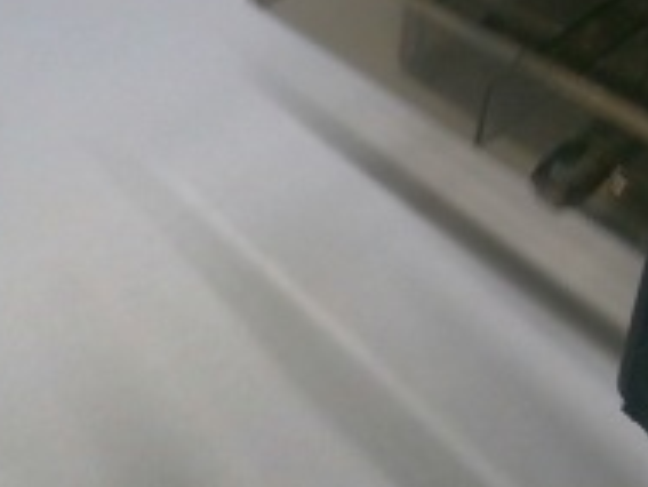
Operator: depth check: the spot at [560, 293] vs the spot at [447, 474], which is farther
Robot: the spot at [560, 293]
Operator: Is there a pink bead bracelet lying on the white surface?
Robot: No, there is no pink bead bracelet on it.
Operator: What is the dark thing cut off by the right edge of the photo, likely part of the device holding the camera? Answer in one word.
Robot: Gripper
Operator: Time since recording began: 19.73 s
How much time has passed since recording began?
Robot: 19.73 seconds have passed since recording began.
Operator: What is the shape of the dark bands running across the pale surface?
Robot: Long diagonal stripes
